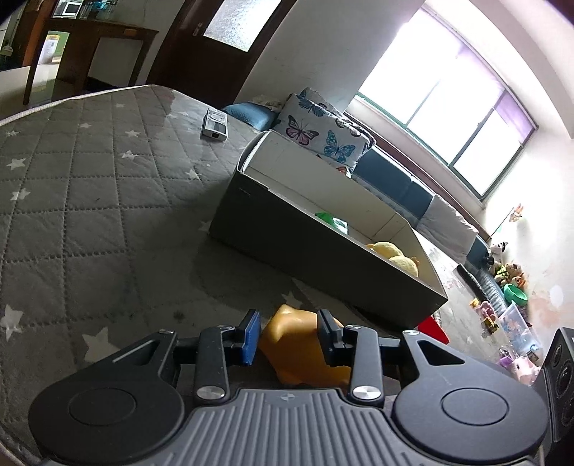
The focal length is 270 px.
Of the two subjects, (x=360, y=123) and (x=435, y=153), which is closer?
(x=360, y=123)

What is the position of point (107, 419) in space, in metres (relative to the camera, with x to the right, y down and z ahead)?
(-0.043, 0.039, 0.042)

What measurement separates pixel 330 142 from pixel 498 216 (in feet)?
7.270

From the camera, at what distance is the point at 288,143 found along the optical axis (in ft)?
1.187

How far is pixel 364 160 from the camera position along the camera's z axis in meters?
1.838

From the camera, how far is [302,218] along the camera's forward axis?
0.728ft

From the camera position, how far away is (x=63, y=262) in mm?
140

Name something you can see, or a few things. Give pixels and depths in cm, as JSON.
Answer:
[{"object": "grey quilted star-patterned mat", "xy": [90, 201], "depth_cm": 18.9}]

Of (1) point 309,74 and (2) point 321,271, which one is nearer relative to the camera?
(2) point 321,271

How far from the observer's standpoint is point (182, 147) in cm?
35.1

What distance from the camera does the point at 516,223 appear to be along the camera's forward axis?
1.989 metres

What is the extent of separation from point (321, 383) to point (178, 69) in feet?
8.448

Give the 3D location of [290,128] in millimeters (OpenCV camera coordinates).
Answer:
(9, -781, 1563)

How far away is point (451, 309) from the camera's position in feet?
1.490

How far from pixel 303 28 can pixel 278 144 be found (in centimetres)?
186.7

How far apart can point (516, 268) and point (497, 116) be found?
68.74 inches

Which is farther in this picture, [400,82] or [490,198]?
[490,198]

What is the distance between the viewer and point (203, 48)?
67.43 inches
